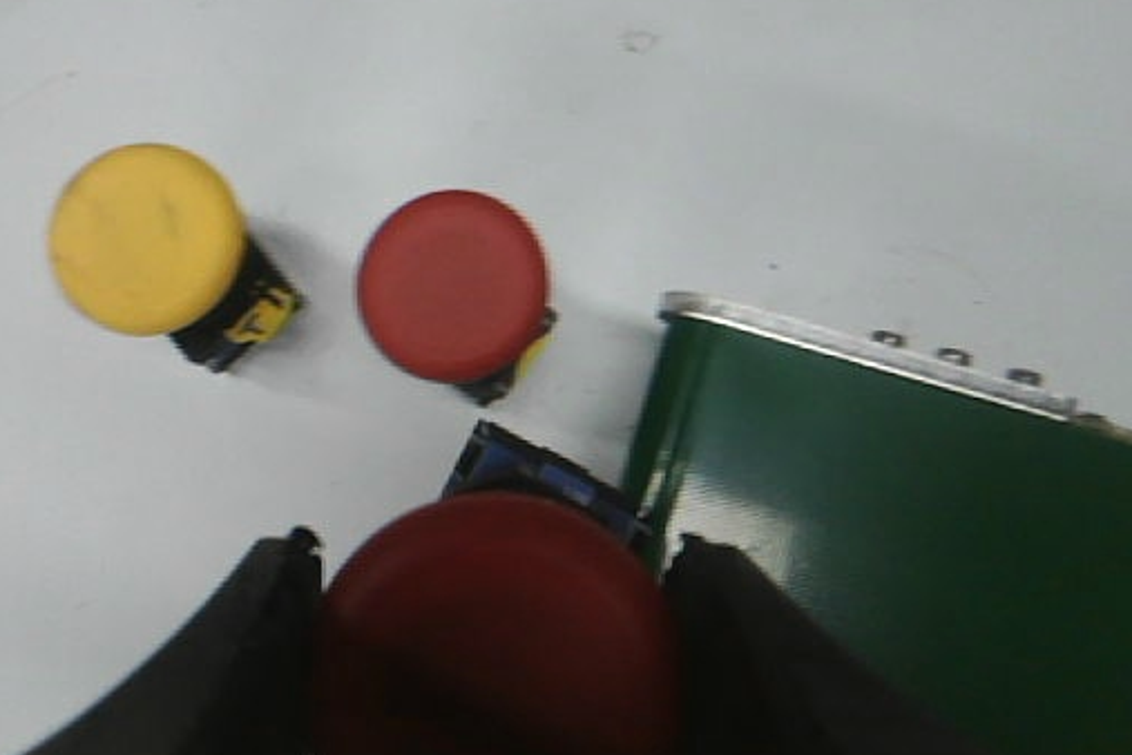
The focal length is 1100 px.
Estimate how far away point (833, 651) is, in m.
0.091
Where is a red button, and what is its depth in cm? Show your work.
Position in the image: (454, 284)
Edges: (411, 202), (496, 372)
Span in the image = sqrt((496 - 411)^2 + (372 - 202)^2) = 190 px
Real span: about 3.8 cm
Depth = focal length * real span / span in the image = 1100 * 3.8 / 190 = 22.0 cm
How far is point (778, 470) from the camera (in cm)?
21.9
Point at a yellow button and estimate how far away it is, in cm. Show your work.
Position in the image: (146, 228)
Edges: (79, 307), (215, 171)
Span in the image = sqrt((215 - 79)^2 + (307 - 171)^2) = 192 px
Real span: about 3.8 cm
Depth = focal length * real span / span in the image = 1100 * 3.8 / 192 = 21.8 cm
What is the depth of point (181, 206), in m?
0.219
